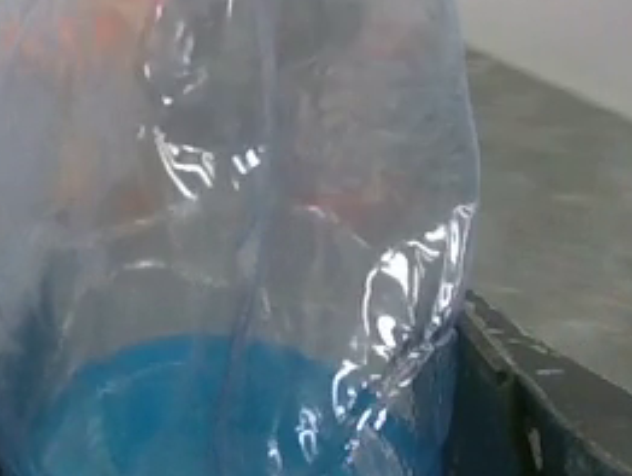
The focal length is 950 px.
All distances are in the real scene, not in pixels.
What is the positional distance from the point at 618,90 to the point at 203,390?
772mm

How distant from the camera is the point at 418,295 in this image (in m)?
0.101

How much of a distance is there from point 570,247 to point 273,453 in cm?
59.9

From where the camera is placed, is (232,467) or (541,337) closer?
(232,467)

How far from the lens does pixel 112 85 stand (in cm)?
8.8

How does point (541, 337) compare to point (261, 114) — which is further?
point (541, 337)

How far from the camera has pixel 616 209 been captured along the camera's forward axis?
691 mm

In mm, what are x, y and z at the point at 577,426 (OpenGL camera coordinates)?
(22, -16, -84)

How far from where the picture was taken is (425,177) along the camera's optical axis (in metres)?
0.099

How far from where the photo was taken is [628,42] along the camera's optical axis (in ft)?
2.527

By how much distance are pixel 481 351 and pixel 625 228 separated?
608mm

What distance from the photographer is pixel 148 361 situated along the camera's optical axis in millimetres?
90

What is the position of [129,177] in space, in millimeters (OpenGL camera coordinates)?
(-18, 6, -89)

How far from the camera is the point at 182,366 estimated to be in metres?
0.090

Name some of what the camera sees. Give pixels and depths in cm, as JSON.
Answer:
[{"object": "bottle", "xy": [220, 320], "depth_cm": 9.0}]

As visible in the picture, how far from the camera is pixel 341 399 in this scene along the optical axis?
0.095 m

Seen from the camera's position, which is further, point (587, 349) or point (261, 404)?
point (587, 349)
